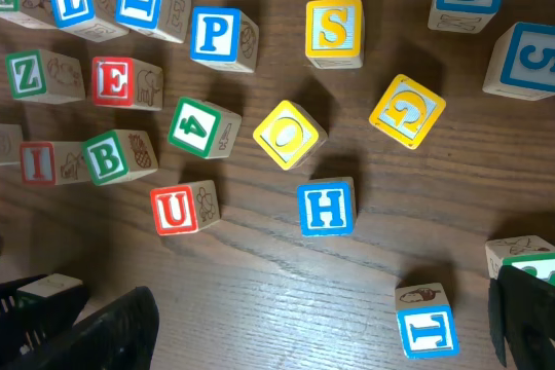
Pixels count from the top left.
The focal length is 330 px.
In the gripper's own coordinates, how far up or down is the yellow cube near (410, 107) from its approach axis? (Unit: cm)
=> You'd move 3.5 centimetres up.
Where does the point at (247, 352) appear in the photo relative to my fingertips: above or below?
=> In the photo, the point at (247, 352) is below the fingertips.
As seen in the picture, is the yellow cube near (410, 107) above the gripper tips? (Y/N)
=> Y.
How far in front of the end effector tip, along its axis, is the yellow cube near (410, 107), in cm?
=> About 10.5 centimetres.
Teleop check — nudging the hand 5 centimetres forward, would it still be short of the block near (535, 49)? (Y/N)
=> Y
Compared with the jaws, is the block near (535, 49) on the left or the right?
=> My answer: right.
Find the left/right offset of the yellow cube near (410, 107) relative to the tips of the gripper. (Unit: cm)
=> Best guess: 5.0 centimetres right.
